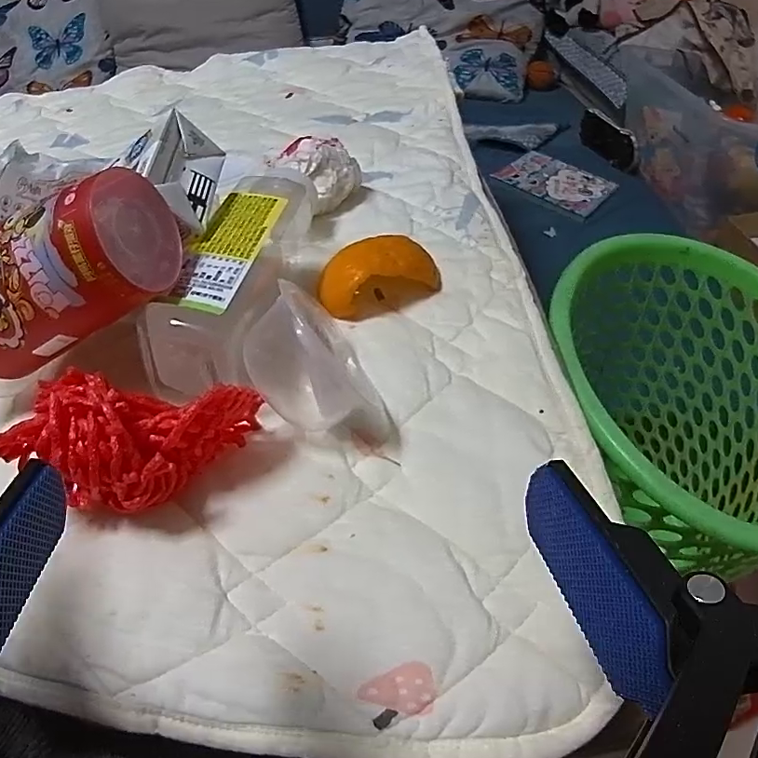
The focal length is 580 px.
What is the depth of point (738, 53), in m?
0.846
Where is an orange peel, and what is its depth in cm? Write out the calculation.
Position in the image: (381, 277)
Endpoints: (366, 237), (385, 313)
Size in pixels = sqrt((385 - 366)**2 + (313 - 237)**2) = 78 px
Physical size ~ 4.2 cm
Distance from the camera = focal length * physical size / size in pixels = 580 * 4.2 / 78 = 31.2 cm
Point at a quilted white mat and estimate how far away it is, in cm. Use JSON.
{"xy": [339, 588], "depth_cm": 18.9}
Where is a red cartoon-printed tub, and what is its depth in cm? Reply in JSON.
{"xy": [55, 281], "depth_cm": 21.1}
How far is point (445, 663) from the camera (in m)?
0.164
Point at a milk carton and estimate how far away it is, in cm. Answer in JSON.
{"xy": [190, 160], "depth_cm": 28.5}
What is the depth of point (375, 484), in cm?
22.4
